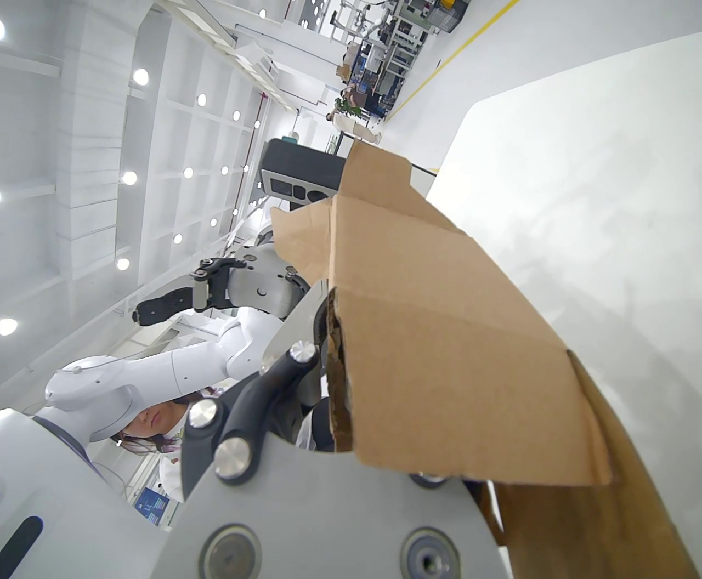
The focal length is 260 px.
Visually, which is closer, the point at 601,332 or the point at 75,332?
the point at 601,332

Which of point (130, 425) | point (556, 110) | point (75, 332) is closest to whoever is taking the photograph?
point (556, 110)

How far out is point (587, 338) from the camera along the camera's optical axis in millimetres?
170

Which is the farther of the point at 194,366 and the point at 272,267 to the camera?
the point at 194,366

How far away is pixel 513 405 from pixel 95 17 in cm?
521.1

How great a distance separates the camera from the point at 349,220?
4.41 inches

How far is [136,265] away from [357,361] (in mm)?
6010

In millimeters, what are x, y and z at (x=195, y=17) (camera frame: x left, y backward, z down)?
(2188, -3427, -3735)

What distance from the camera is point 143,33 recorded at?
11.109 feet

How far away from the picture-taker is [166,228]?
500.9cm

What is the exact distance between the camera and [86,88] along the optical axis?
303.7cm

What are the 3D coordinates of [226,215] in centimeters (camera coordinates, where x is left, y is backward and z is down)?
(306.9, -655.9, -153.6)

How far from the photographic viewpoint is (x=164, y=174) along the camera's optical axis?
4.487m

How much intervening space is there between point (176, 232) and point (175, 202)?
2.098ft

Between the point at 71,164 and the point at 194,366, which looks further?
the point at 71,164

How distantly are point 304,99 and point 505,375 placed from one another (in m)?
6.871

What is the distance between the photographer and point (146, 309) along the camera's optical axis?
0.169 metres

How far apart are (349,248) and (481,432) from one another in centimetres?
6.8

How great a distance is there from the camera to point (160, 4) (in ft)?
10.331

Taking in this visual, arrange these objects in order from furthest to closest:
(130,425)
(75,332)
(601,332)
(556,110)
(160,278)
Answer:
1. (160,278)
2. (75,332)
3. (130,425)
4. (556,110)
5. (601,332)

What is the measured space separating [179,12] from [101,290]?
14.579ft

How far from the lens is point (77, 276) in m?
3.791

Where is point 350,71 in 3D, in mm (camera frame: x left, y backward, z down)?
(-59, -4251, -3438)
